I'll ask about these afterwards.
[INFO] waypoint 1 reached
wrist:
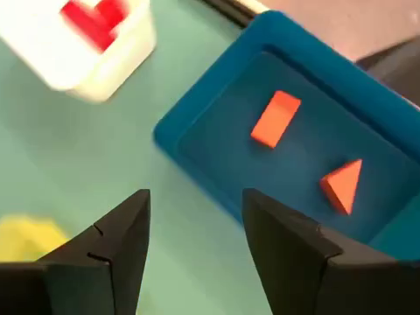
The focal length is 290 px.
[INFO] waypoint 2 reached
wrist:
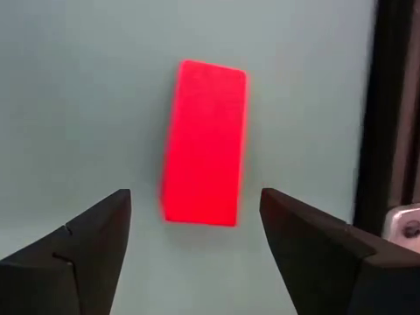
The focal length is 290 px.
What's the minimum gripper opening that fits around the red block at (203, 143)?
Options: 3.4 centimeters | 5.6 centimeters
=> 3.4 centimeters
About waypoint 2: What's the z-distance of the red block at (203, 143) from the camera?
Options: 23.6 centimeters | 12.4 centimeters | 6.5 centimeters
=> 12.4 centimeters
